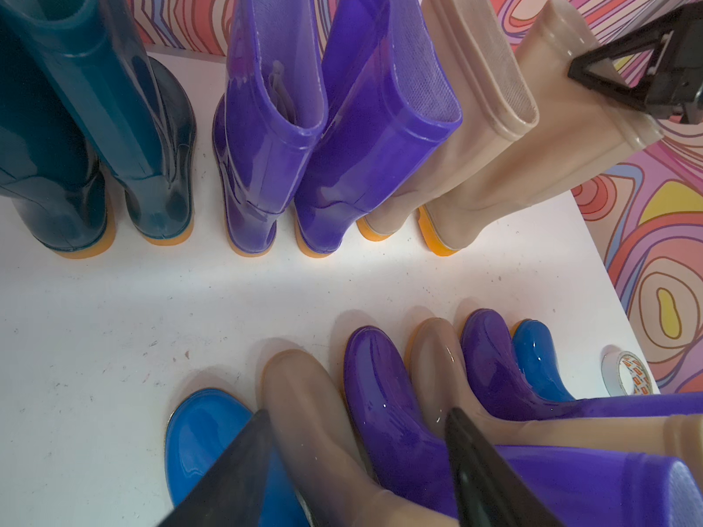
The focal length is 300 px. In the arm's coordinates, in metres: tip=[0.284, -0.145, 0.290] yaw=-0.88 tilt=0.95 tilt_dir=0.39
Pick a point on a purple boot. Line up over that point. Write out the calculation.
Purple boot: pixel (270, 119)
Spot straight below the gripper: (264, 407)
Gap right in the picture ≈ -0.040 m, after correcting for the viewing angle (in raw pixels, the point is right of the landing spot)
Gap up in the picture ≈ 0.123 m
Picture right, in the arm's axes = (cos(yaw), sin(yaw)) = (cos(-0.88), sin(-0.88)) = (0.637, -0.771)
Picture up, in the arm's axes = (-sin(yaw), cos(yaw)) = (0.771, 0.637)
Move = gap right · picture right + gap up · picture up = -0.040 · (0.637, -0.771) + 0.123 · (0.771, 0.637) = (0.069, 0.109) m
Target = tip + move = (0.284, -0.145) + (0.069, 0.109) = (0.353, -0.036) m
Length of the move = √(0.069² + 0.109²) = 0.129 m
Lined up to begin with (within 0.02 m)? 0.129 ≥ 0.02, so no
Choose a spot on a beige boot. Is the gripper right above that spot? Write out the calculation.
Beige boot: pixel (589, 132)
Spot straight below the gripper: (264, 407)
Gap right in the picture ≈ 0.244 m
Gap up in the picture ≈ 0.223 m
Picture right, in the arm's axes = (cos(yaw), sin(yaw)) = (cos(-0.88), sin(-0.88)) = (0.637, -0.771)
Picture up, in the arm's axes = (-sin(yaw), cos(yaw)) = (0.771, 0.637)
Move = gap right · picture right + gap up · picture up = 0.244 · (0.637, -0.771) + 0.223 · (0.771, 0.637) = (0.327, -0.046) m
Target = tip + move = (0.284, -0.145) + (0.327, -0.046) = (0.611, -0.191) m
Length of the move = √(0.327² + (-0.046)²) = 0.330 m
Lined up (within 0.02 m)? 0.330 ≥ 0.02, so no
